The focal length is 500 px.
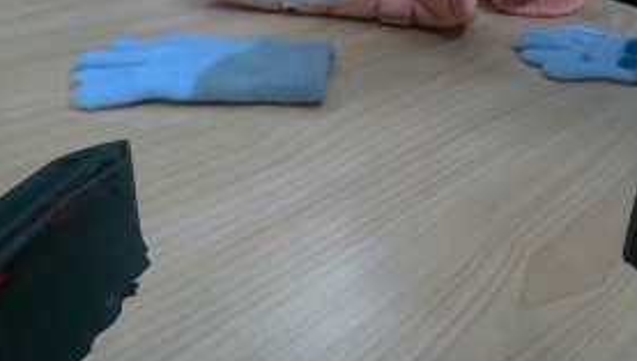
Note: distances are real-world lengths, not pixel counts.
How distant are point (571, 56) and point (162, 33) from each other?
0.265 metres

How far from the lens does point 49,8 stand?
0.345m

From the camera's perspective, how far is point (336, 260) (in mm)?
175

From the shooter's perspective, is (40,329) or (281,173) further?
(281,173)

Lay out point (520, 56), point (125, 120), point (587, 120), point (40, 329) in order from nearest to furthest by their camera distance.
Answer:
point (40, 329) → point (125, 120) → point (587, 120) → point (520, 56)

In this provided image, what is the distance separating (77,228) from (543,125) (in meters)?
0.239

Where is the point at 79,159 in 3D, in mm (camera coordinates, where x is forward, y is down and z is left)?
(78, -3, 37)

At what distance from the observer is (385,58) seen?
1.006 feet

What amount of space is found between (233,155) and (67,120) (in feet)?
0.271

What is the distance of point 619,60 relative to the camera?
30.6cm

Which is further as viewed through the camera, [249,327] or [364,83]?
[364,83]

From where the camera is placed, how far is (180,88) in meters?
0.248

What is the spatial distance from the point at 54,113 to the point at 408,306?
187mm

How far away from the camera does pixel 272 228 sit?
185 millimetres

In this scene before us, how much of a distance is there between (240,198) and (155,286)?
0.048 meters

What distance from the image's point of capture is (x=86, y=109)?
0.794 ft

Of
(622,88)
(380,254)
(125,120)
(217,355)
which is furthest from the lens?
(622,88)

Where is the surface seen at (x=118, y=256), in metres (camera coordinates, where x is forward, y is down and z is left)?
(0.082, 0.012, 0.032)

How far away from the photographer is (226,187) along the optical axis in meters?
0.203

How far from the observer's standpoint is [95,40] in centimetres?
30.6

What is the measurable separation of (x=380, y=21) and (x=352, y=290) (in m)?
0.246

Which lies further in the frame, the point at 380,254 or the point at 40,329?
the point at 380,254

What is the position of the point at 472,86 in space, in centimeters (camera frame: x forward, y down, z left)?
(28.3, -5.5, -8.9)
